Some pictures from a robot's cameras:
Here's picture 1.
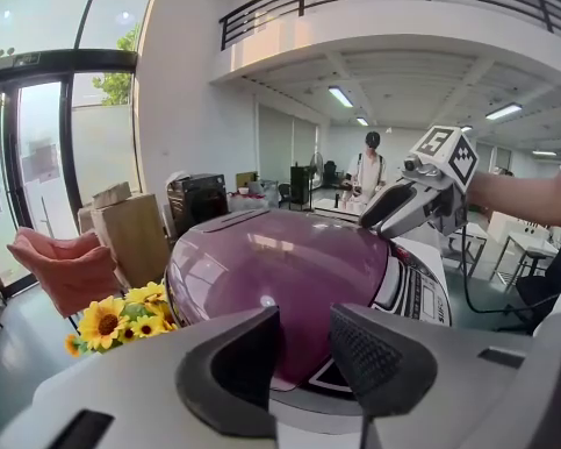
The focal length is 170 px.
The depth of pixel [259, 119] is 3.60 m.
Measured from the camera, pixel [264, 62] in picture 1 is 1.84 m away.
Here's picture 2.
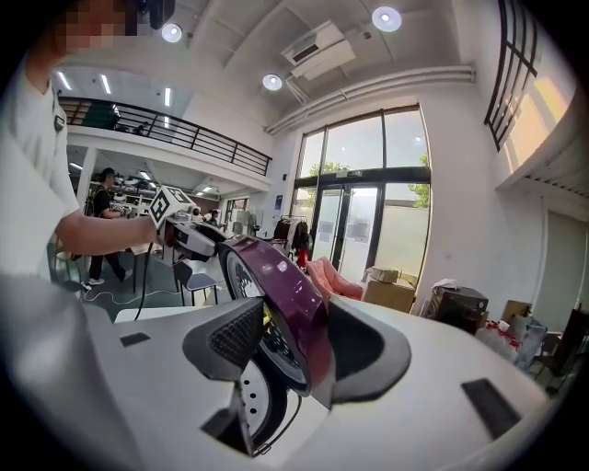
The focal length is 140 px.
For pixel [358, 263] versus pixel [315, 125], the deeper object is pixel [315, 125].
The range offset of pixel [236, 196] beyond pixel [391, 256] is 3.69 m.
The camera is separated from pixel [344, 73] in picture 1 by 2.08 m.
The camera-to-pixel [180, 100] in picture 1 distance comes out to 2.16 m.
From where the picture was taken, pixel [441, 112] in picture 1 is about 2.62 m away.
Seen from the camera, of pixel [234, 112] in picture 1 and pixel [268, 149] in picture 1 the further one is pixel [268, 149] in picture 1.
